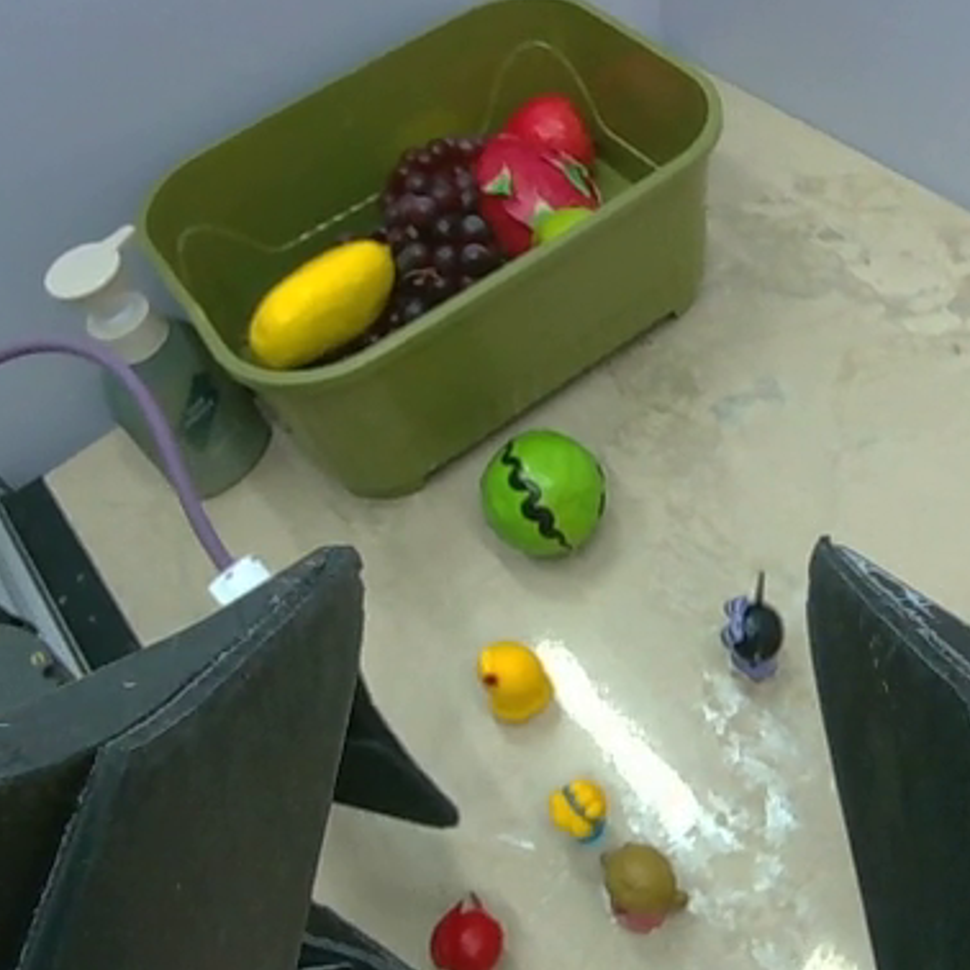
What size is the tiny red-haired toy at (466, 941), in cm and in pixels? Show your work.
Physical span: about 3.6 cm
Endpoints: (442, 917), (493, 968)
Apparent span = sqrt((493 - 442)^2 + (968 - 917)^2) = 72 px
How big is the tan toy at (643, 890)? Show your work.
Physical span: about 4.4 cm
Endpoints: (621, 846), (660, 924)
Apparent span = sqrt((660 - 621)^2 + (924 - 846)^2) = 87 px
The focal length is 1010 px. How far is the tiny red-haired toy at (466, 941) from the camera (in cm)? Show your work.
Depth = focal length * physical span / apparent span = 1010 * 3.6 / 72 = 50.5 cm
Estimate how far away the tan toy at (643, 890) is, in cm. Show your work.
Depth = focal length * physical span / apparent span = 1010 * 4.4 / 87 = 51.1 cm
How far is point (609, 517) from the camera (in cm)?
70.0
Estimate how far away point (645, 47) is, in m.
0.746
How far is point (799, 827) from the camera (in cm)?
56.1
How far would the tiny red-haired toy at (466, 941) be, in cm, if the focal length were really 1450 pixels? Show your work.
Depth = focal length * physical span / apparent span = 1450 * 3.6 / 72 = 72.5 cm
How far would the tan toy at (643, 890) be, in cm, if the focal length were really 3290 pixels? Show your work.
Depth = focal length * physical span / apparent span = 3290 * 4.4 / 87 = 166.4 cm
